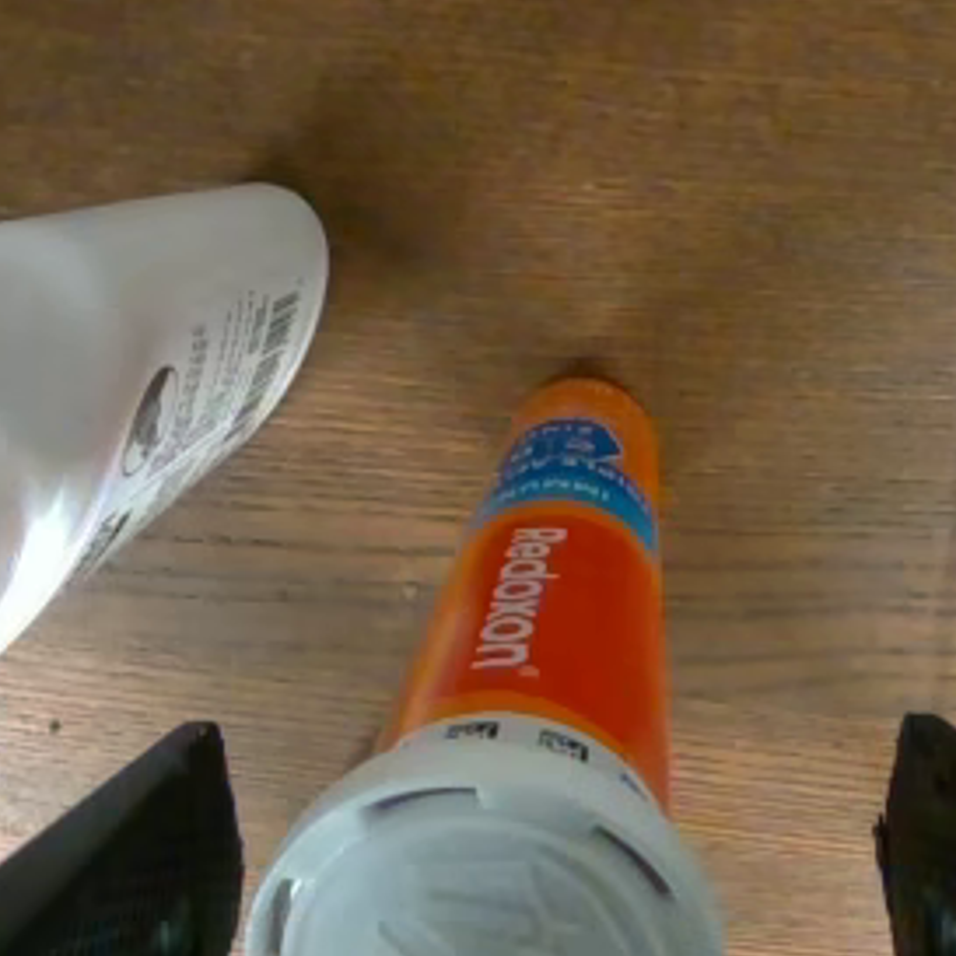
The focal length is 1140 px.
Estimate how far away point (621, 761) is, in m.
0.085
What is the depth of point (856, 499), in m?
0.210
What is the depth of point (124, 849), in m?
0.072
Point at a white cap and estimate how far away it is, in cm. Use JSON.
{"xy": [485, 880], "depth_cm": 7.7}
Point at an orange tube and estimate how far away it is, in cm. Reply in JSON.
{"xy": [541, 670], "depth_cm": 9.4}
